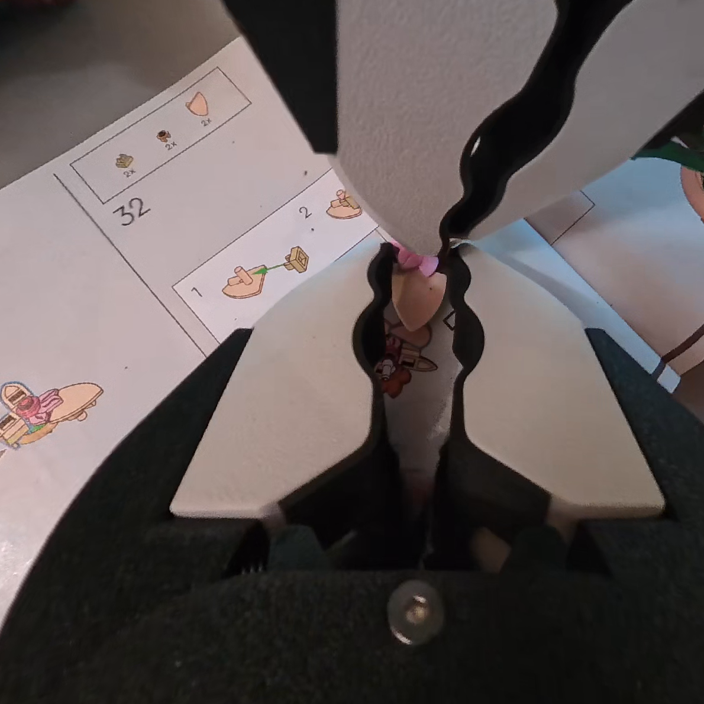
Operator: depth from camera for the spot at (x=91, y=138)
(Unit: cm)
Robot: 15.3 cm
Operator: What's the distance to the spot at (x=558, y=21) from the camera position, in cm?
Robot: 5.2 cm
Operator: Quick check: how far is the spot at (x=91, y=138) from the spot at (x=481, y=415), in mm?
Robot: 149 mm
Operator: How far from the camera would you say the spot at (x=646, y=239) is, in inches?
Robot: 5.6 in
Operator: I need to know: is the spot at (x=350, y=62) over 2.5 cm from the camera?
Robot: Yep
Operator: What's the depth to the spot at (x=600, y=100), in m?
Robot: 0.068 m
